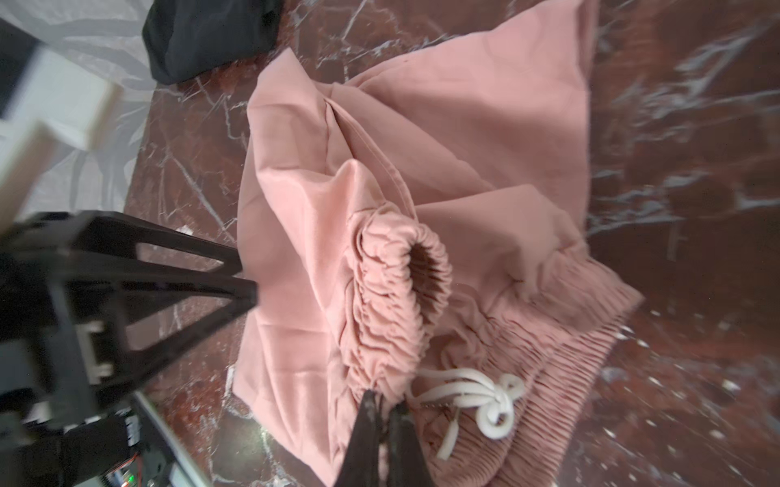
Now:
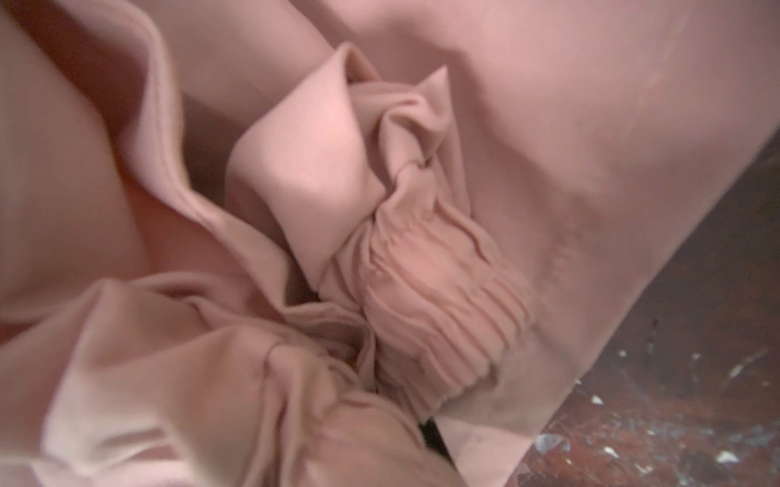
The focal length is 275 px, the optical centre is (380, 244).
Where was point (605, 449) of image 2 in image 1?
[651, 380]
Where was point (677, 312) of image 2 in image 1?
[684, 289]
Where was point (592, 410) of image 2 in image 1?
[640, 351]
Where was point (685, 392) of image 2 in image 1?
[697, 339]
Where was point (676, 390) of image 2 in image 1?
[691, 338]
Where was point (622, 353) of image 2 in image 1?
[654, 312]
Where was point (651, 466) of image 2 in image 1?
[682, 392]
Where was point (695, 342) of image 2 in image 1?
[697, 307]
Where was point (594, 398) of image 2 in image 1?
[640, 342]
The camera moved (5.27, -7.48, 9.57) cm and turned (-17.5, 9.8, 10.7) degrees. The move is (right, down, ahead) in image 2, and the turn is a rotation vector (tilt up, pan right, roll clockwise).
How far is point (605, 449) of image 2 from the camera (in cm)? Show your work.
In image 1: (651, 380)
Lens distortion: small, but non-square pixels can throw off triangulation
Depth by eye ≈ 9.4 cm
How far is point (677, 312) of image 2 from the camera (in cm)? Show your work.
In image 1: (684, 289)
Lens distortion: small
Corrected for the turn = (684, 289) rotated by (17.5, -9.8, -10.7) degrees = (597, 158)
Shift in y = 158 − 312 = -154 px
Pixels from centre = 158 − 244 = -86 px
Depth = (focal length × move down − pixels from centre × move ahead) ÷ shift = (275 × (-7.48) − (-86) × 9.57) ÷ (-154) = (-2057 − (-823.02)) ÷ (-154) = -1233.98 ÷ (-154) = 8.0 cm
